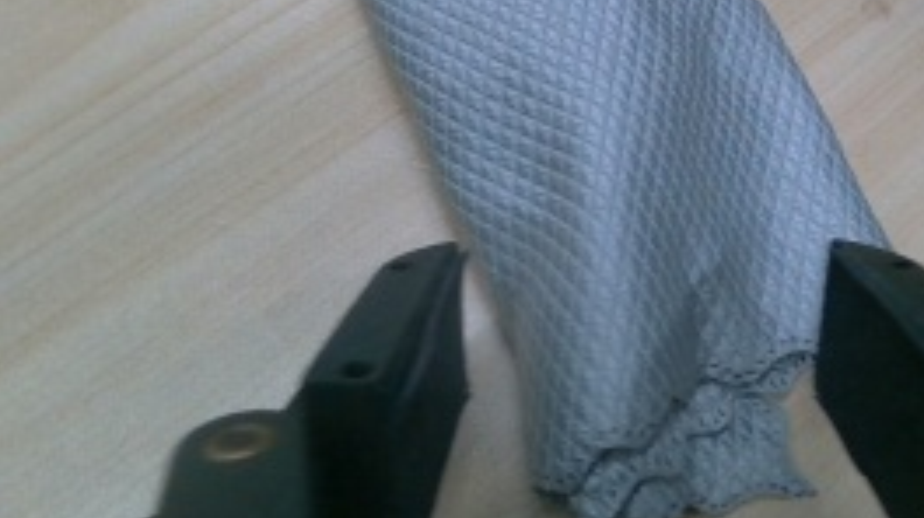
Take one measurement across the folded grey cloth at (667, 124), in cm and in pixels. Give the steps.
True size: about 6.0 cm
Endpoints: (449, 204), (801, 76)
Size in pixels = sqrt((801 - 449)^2 + (204 - 76)^2) = 375 px
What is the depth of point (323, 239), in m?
0.128
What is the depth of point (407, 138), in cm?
13.7
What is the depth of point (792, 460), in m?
0.122
